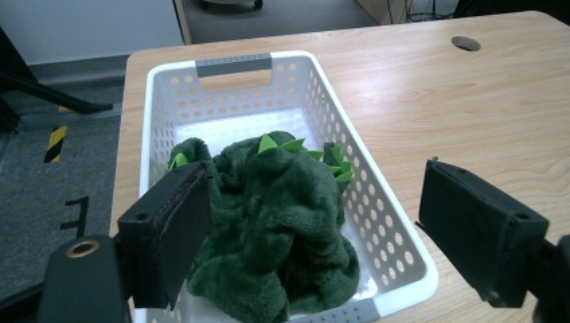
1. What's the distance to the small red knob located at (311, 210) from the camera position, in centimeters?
I'd need a view that shows the small red knob, and this one doesn't.
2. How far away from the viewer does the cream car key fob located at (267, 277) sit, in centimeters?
There isn't a cream car key fob in this view.
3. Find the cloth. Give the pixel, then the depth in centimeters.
(274, 222), 16.8 cm
